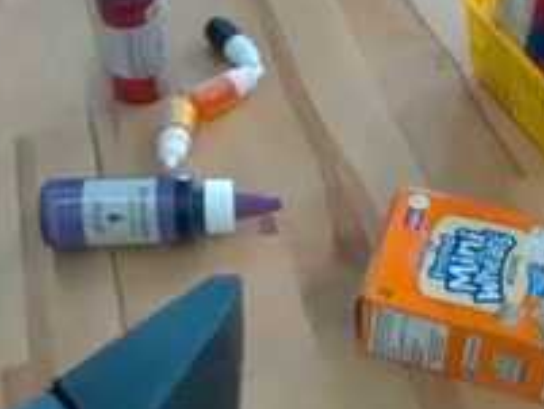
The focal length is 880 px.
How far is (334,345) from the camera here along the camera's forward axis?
1.388ft

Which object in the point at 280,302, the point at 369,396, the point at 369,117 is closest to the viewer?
the point at 369,396

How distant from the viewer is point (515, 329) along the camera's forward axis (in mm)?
375

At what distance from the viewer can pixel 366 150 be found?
1.668 ft

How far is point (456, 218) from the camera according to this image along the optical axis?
0.42 m

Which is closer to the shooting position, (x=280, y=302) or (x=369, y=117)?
(x=280, y=302)

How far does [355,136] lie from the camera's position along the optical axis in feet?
1.69

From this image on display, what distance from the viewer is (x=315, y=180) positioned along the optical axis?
49.5 cm

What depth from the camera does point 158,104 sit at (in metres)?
0.54

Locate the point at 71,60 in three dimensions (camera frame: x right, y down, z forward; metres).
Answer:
(-0.126, -0.091, 0.567)

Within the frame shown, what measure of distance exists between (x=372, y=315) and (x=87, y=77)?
25.9cm

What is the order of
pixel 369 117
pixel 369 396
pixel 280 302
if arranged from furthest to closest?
pixel 369 117
pixel 280 302
pixel 369 396

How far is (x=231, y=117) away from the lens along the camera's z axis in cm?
52.8

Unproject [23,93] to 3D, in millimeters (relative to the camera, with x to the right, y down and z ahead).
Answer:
(-151, -68, 548)

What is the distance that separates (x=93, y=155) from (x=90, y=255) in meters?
0.07

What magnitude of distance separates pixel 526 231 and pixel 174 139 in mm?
200

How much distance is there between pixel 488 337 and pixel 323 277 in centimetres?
10.0

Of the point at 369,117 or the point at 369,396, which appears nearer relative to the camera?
the point at 369,396

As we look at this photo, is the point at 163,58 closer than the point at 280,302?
No

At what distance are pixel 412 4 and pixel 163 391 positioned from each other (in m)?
0.56

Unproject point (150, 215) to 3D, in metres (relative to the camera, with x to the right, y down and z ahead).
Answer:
(-0.059, 0.005, 0.444)

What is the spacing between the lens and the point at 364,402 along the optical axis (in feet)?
1.32

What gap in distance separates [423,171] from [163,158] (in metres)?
0.14
